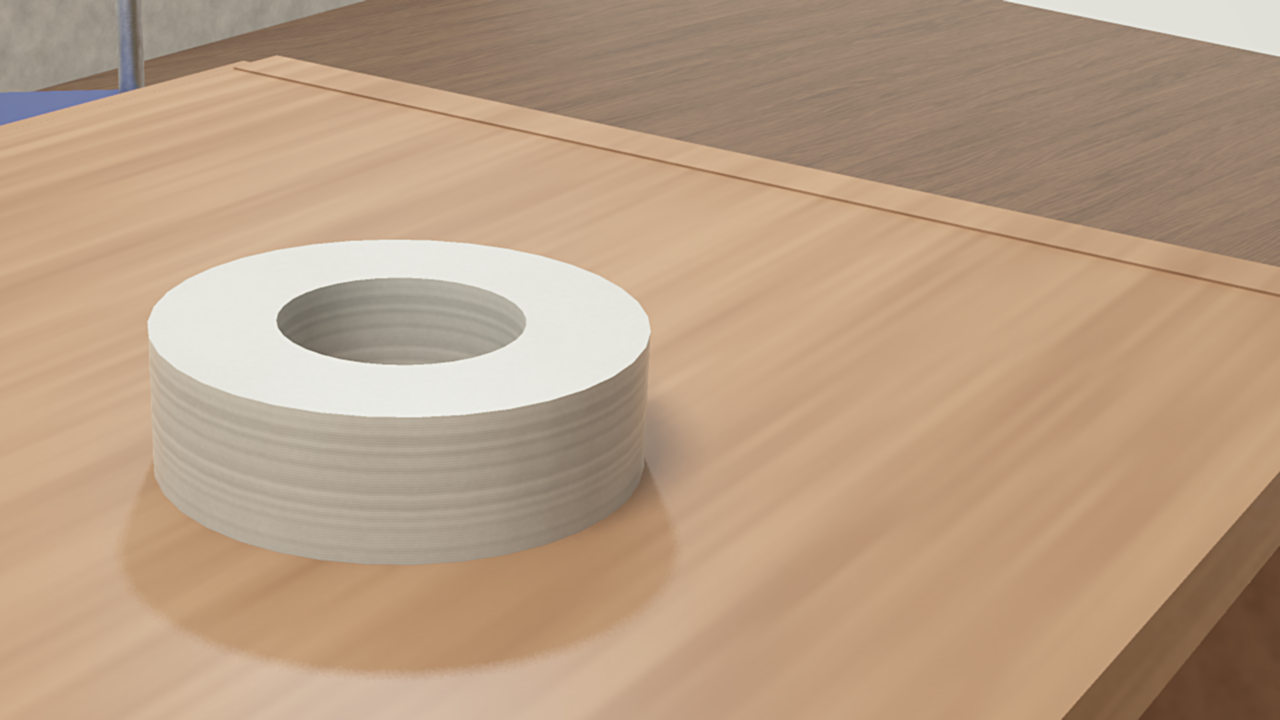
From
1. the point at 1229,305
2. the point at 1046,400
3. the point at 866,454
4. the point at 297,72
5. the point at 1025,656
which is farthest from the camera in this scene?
the point at 297,72

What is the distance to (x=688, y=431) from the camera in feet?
0.974

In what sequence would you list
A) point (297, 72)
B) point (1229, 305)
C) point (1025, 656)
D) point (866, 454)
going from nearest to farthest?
point (1025, 656)
point (866, 454)
point (1229, 305)
point (297, 72)

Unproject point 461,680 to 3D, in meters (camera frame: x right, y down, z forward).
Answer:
(-0.019, 0.034, 0.232)

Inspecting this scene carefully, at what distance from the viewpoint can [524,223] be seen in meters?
0.379

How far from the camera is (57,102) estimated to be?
233.6 centimetres

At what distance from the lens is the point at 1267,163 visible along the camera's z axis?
13.219 ft

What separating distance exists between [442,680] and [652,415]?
3.08 inches

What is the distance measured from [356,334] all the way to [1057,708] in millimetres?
112

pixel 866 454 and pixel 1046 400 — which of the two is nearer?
pixel 866 454

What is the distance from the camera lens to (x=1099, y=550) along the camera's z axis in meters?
0.268

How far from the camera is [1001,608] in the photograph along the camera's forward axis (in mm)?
253

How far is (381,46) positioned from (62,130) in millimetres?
4217

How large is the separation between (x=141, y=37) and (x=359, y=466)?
2.202m

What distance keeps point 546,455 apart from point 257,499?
0.113 feet

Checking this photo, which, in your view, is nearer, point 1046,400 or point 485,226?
point 1046,400

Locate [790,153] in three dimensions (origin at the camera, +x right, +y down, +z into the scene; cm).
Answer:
(27.4, -37.6, 394.8)

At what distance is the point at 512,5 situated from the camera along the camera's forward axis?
499.3cm

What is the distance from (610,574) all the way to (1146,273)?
149 millimetres

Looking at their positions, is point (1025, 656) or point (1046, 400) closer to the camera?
point (1025, 656)

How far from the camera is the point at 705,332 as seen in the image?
1.091 ft

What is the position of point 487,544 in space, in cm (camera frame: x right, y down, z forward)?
(-1.8, 2.2, 25.8)

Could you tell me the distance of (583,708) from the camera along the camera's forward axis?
0.227 metres
